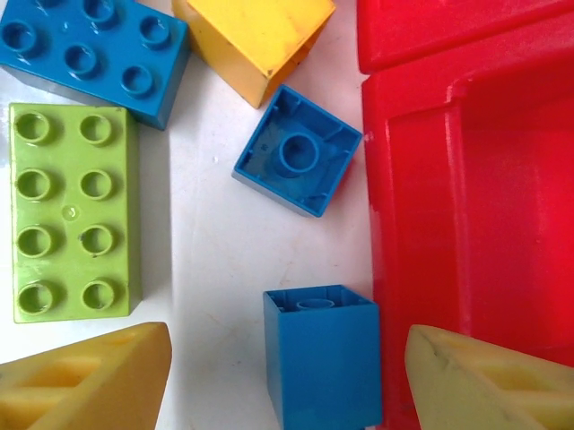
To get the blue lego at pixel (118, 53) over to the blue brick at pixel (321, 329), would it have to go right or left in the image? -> Right
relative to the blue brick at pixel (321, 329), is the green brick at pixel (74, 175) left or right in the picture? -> Left
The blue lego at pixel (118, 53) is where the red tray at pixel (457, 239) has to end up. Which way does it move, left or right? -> Left
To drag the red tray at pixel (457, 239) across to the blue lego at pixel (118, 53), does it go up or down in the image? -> Up
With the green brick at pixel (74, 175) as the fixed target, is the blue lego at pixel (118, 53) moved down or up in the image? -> Down
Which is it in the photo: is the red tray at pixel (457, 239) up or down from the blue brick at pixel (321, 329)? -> Up
